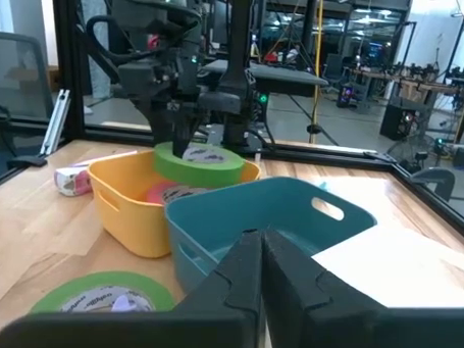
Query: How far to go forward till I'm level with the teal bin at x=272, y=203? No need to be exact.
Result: around 31 cm
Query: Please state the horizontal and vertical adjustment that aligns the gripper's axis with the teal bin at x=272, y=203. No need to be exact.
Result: 4 cm to the right / 12 cm down
